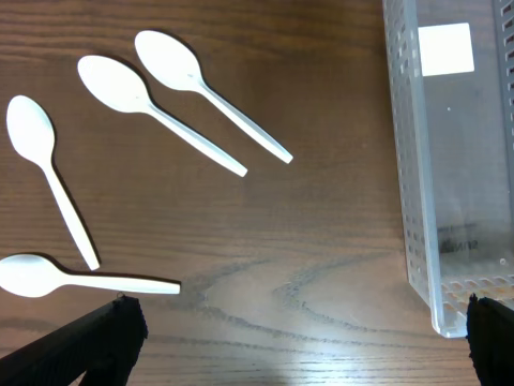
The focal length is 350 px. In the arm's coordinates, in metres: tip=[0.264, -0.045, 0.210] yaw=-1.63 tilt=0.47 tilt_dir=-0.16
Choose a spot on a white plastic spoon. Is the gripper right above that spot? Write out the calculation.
White plastic spoon: pixel (26, 273)
Going straight down, the gripper lands at: (288, 233)
Error right in the image ~ -0.234 m
Error up in the image ~ -0.038 m
Image right, in the arm's axes = (cos(yaw), sin(yaw)) = (cos(-1.63), sin(-1.63)) = (-0.059, -0.998)
Image up, in the arm's axes = (-sin(yaw), cos(yaw)) = (0.998, -0.059)
Move = error right * image right + error up * image up = -0.234 * (-0.059, -0.998) + (-0.038) * (0.998, -0.059) = (-0.024, 0.236) m
Goal = tip + move = (0.264, -0.045) + (-0.024, 0.236) = (0.240, 0.191) m
Length of the move = sqrt((-0.024)**2 + 0.236**2) = 0.237 m
Lined up (within 0.02 m)? 0.237 >= 0.02, so no
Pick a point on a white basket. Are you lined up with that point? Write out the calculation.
White basket: pixel (499, 123)
Going straight down, the gripper lands at: (288, 233)
Error right in the image ~ 0.195 m
Error up in the image ~ 0.103 m
Image right, in the arm's axes = (cos(yaw), sin(yaw)) = (cos(-1.63), sin(-1.63)) = (-0.059, -0.998)
Image up, in the arm's axes = (-sin(yaw), cos(yaw)) = (0.998, -0.059)
Move = error right * image right + error up * image up = 0.195 * (-0.059, -0.998) + 0.103 * (0.998, -0.059) = (0.091, -0.201) m
Goal = tip + move = (0.264, -0.045) + (0.091, -0.201) = (0.355, -0.246) m
Length of the move = sqrt(0.091**2 + (-0.201)**2) = 0.221 m
Lined up (within 0.02 m)? 0.221 >= 0.02, so no
